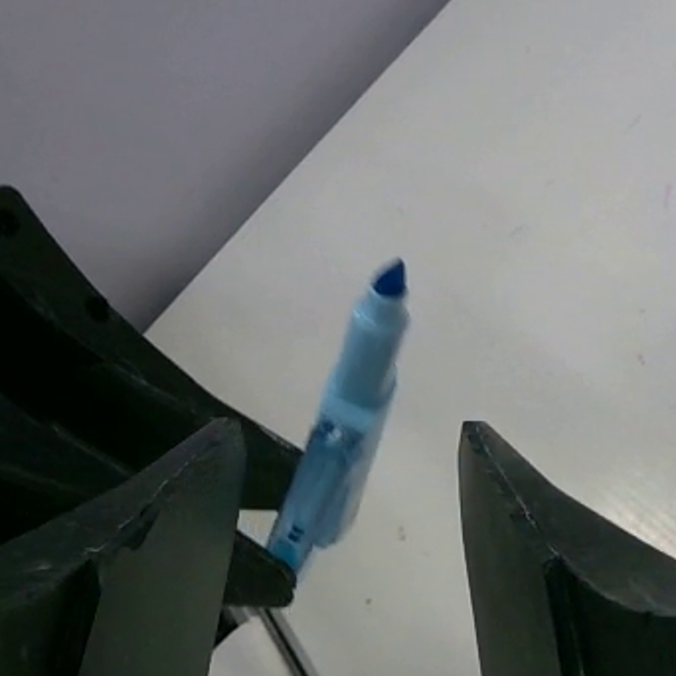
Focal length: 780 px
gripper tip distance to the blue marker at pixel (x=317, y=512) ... 0.024 meters
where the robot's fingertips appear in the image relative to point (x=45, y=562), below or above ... above
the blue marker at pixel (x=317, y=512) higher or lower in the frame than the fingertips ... lower
